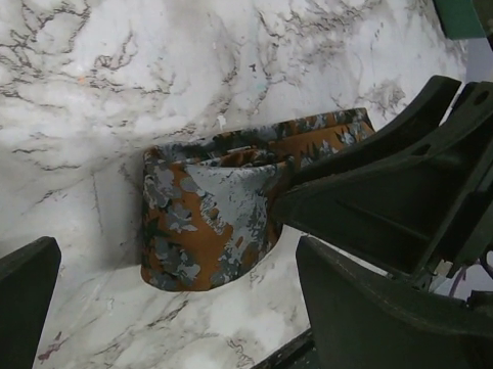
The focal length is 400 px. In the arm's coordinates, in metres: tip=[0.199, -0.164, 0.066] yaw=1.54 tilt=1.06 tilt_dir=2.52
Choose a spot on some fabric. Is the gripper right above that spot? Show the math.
Fabric: at (211, 189)
Spot straight below the gripper: (96, 229)
Offset right in the picture ≈ 0.026 m
Offset up in the picture ≈ 0.020 m
Picture right, in the arm's axes = (cos(yaw), sin(yaw)) = (cos(1.54), sin(1.54)) = (0.031, 1.000)
Picture up, in the arm's axes = (-sin(yaw), cos(yaw)) = (-1.000, 0.031)
Move = offset right × picture right + offset up × picture up = 0.026 × (0.031, 1.000) + 0.020 × (-1.000, 0.031) = (-0.019, 0.027) m
Goal = tip + move = (0.199, -0.164) + (-0.019, 0.027) = (0.180, -0.137) m
Distance to move = √((-0.019)² + 0.027²) = 0.033 m
Lined up (within 0.02 m)? 0.033 ≥ 0.02, so no
